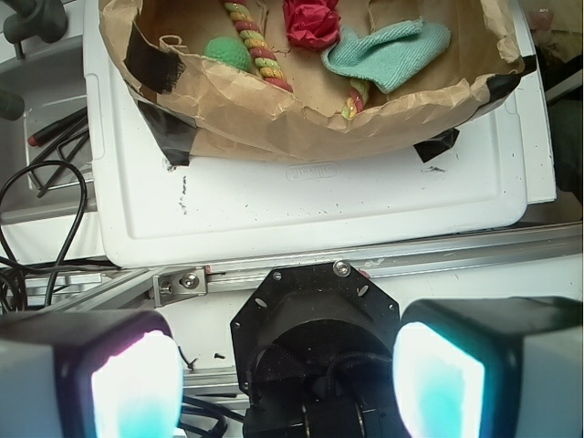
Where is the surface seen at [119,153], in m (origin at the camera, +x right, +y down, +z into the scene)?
(-0.154, -0.068, 0.288)

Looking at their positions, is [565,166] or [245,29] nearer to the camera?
[245,29]

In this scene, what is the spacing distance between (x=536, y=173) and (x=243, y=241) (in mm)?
295

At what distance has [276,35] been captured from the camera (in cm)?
29.8

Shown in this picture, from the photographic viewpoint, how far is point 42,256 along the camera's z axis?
293 millimetres

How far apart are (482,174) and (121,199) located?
344mm

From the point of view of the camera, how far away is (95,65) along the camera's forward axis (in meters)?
0.29

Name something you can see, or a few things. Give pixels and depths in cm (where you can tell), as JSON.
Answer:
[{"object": "metal rail", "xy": [239, 275], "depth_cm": 27.9}, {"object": "green ball", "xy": [228, 53]}]

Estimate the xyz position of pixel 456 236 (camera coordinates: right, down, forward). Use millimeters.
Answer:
(168, 13, 276)

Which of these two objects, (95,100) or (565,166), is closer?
(95,100)

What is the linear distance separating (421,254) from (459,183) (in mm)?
76

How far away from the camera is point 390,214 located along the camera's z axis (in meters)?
0.28

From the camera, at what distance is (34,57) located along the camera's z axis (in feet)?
0.99

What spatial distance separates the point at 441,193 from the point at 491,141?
0.243 ft

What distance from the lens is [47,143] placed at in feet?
0.99

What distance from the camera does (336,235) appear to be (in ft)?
0.91

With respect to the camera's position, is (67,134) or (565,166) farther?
(565,166)

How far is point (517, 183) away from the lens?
10.72 inches
